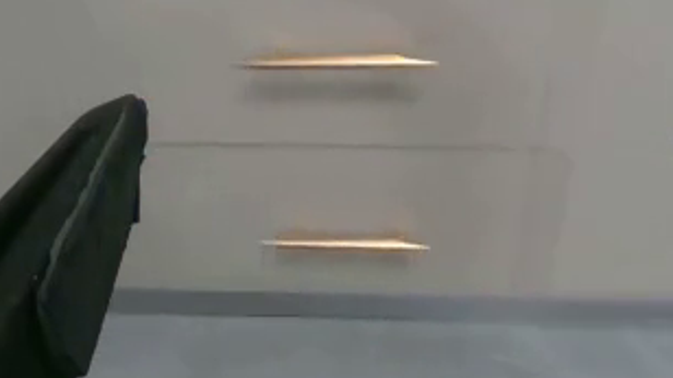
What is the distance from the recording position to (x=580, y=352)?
0.871m

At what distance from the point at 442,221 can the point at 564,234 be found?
0.451ft

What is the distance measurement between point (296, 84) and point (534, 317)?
0.461 metres

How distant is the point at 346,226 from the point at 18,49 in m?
0.372

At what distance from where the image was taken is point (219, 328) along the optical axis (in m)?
0.959

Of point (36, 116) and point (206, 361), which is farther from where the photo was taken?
point (206, 361)

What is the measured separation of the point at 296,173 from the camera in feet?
2.421

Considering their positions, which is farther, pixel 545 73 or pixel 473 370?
pixel 473 370

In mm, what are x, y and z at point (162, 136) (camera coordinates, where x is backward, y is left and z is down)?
(-716, 174, -53)

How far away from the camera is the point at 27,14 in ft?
2.062

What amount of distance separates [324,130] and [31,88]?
0.931 ft

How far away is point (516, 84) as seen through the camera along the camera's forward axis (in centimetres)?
64.5

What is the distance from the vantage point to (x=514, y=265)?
0.817 meters

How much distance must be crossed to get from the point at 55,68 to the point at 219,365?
1.425ft

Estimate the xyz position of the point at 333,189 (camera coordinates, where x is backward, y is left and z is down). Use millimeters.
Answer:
(-749, 3, -1)

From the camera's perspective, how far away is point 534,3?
587 mm

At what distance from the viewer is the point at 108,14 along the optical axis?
62.2 centimetres

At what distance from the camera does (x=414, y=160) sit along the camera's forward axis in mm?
715

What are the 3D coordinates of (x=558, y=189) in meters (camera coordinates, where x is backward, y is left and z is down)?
(-0.731, -0.231, 0.000)

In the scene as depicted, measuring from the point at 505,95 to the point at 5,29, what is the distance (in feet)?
1.510
